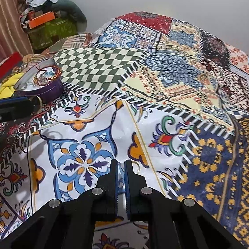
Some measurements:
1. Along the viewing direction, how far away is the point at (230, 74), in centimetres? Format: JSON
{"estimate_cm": 38}
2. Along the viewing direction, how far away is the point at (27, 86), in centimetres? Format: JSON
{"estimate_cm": 20}
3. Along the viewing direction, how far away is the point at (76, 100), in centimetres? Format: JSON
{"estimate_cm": 21}
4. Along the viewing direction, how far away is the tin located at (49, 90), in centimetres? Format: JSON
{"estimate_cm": 19}
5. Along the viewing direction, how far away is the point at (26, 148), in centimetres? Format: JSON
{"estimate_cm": 15}
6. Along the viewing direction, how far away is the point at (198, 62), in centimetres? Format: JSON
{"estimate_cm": 26}
